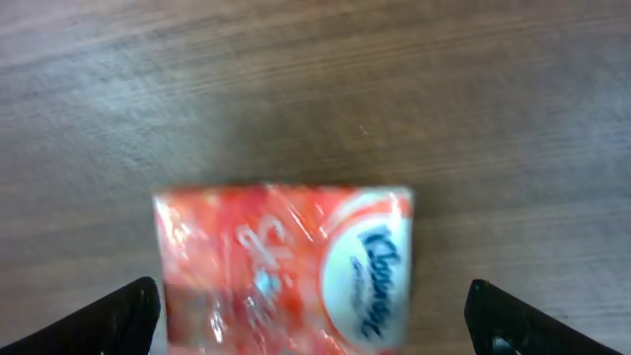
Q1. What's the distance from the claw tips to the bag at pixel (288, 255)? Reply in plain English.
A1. The bag at pixel (288, 255) sits 1.7 cm from the gripper's fingertips.

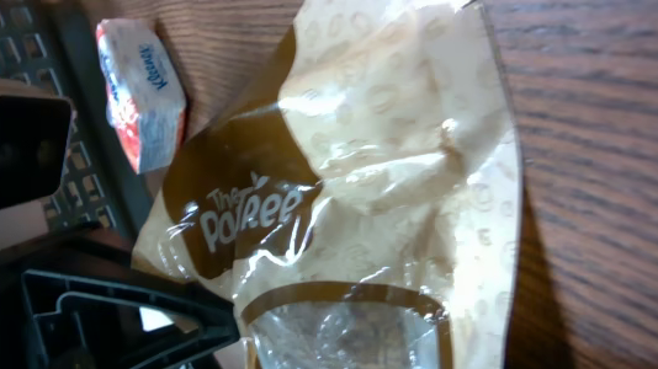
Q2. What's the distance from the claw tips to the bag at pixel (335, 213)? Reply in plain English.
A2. The bag at pixel (335, 213) sits 4.0 cm from the gripper's fingertips.

